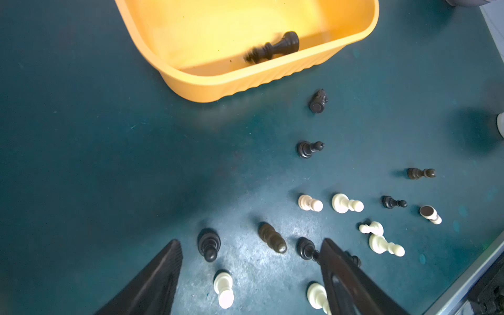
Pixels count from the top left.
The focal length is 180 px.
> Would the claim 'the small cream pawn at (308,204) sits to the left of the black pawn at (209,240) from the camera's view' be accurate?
no
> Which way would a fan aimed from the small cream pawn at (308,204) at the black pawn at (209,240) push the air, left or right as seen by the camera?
left
